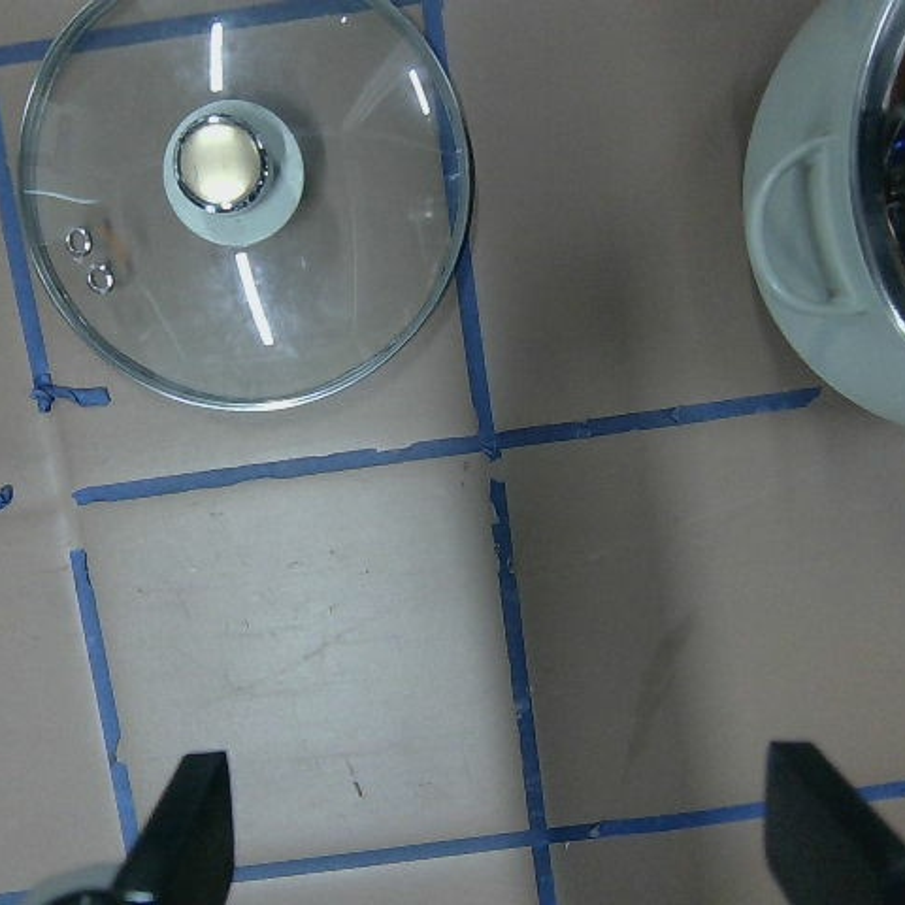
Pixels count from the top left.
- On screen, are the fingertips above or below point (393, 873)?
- above
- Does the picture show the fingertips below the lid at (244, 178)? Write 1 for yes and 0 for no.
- 1
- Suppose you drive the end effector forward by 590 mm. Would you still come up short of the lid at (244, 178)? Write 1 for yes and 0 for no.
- 0
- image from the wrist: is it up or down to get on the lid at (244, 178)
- up
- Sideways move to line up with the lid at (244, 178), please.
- left: 96 mm
